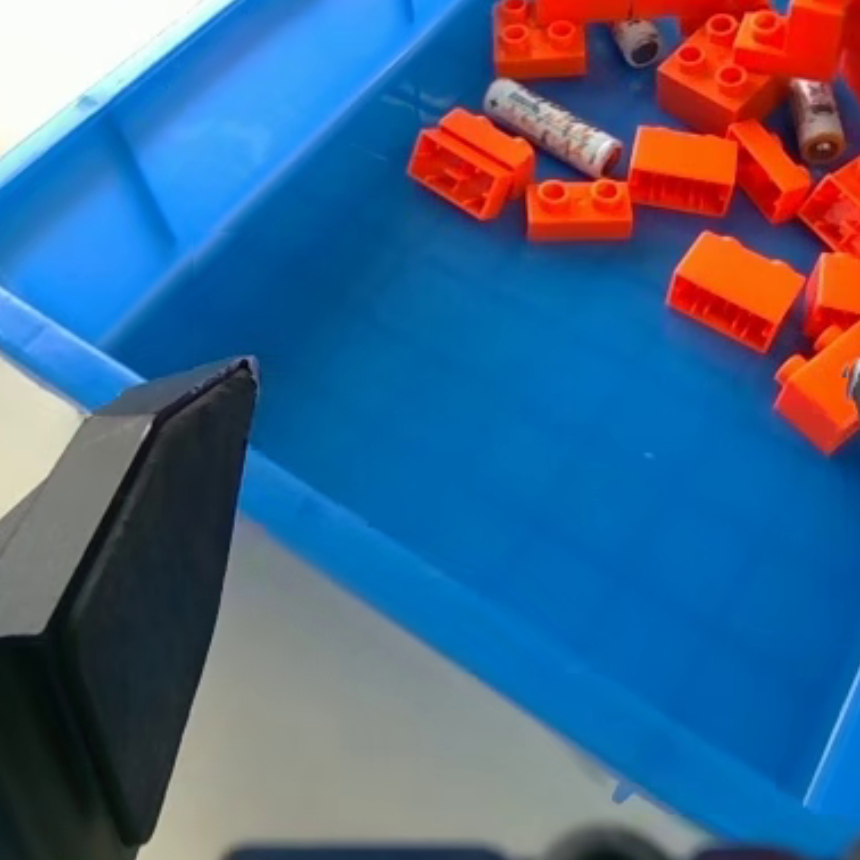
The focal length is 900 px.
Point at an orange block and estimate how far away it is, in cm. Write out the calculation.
Pixel: (736, 290)
Endpoints: (681, 262), (785, 314)
Apparent size = sqrt((785 - 681)^2 + (314 - 262)^2) = 116 px
Actual size ≈ 2.9 cm
Depth = focal length * actual size / apparent size = 900 * 2.9 / 116 = 22.5 cm
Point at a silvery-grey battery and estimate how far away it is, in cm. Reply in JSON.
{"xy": [513, 103], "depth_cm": 26.9}
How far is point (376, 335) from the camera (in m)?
0.239
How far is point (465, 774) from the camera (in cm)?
18.1
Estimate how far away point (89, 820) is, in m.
0.065
